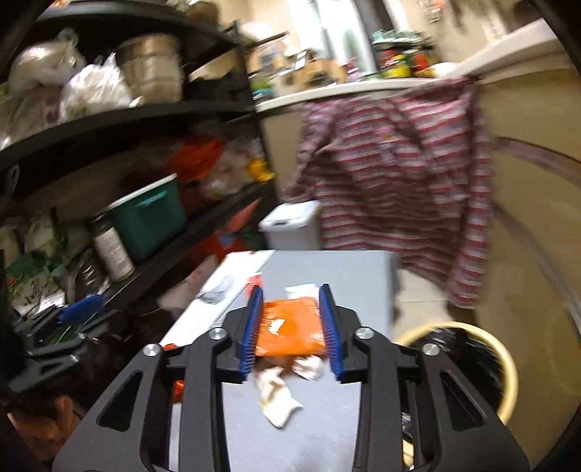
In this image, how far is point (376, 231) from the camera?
961mm

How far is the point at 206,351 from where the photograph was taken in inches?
2.55

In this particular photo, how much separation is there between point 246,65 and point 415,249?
110.6 cm

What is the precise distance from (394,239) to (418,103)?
57.9 centimetres

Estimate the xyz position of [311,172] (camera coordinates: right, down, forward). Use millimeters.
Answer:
(86, -278, 915)

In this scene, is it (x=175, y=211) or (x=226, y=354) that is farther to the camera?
(x=175, y=211)

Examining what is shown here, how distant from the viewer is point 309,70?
1.04 m

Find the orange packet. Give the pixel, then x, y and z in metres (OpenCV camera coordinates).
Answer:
[290, 328], at (0.000, 0.144, 0.334)

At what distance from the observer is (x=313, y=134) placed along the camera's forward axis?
0.84 m

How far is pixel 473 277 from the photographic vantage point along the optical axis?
19.46 inches

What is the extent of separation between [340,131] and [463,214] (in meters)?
0.57

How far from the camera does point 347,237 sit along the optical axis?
1003 mm

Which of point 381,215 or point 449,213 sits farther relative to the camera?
point 381,215

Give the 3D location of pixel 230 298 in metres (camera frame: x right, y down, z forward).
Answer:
(-0.148, 0.150, 0.524)

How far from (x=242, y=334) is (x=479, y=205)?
678mm

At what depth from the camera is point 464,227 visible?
1.765 feet

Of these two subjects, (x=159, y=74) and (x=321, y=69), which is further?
(x=321, y=69)

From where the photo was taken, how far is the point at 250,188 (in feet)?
2.98
